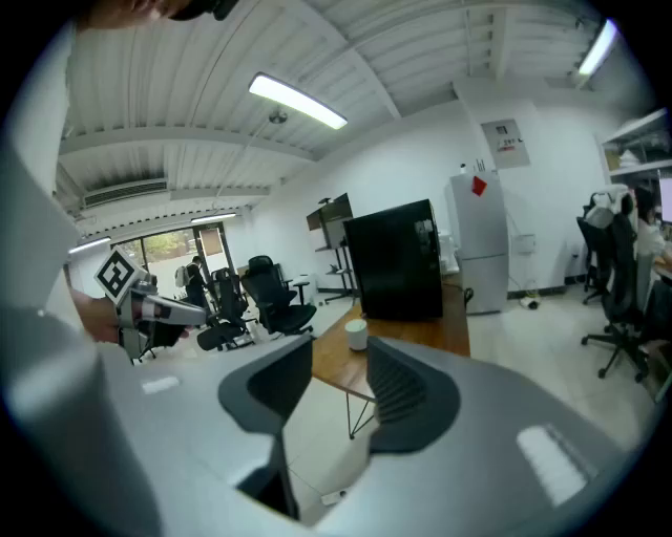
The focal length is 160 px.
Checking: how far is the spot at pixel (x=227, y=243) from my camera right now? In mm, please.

4622mm.

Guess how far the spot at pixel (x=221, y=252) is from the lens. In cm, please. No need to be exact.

456cm.

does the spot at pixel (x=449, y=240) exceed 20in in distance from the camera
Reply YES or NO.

YES.

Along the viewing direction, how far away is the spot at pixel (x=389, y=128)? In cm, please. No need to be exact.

184cm.

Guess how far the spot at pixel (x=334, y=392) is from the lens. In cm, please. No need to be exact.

103cm.

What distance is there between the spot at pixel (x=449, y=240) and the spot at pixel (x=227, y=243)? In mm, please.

5827mm.

